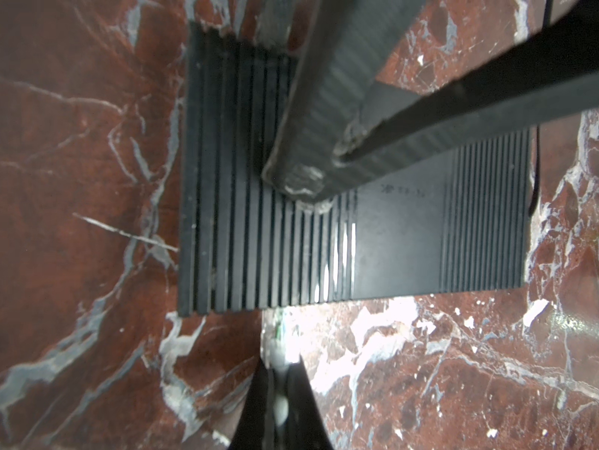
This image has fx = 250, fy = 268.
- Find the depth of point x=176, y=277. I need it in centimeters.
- approx. 8.3 centimeters
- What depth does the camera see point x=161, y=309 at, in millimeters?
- approx. 82 millimeters
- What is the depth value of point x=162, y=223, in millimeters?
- approx. 81 millimeters
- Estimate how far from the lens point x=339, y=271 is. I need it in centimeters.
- approx. 7.6 centimeters
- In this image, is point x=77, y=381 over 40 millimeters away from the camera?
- yep
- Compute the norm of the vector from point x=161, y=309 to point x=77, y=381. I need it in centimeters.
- approx. 3.0 centimeters
